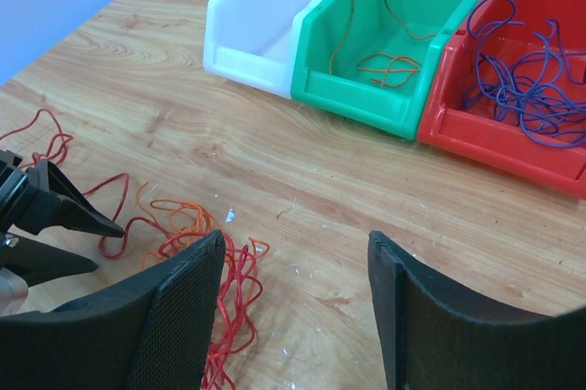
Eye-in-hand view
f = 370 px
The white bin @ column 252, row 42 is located 0.330 m from the end effector's fingertips.
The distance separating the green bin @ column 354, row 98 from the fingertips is 0.178 m.
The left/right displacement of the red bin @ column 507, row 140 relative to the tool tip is 0.134 m to the right.
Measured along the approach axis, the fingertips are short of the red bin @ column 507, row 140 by 0.100 m.
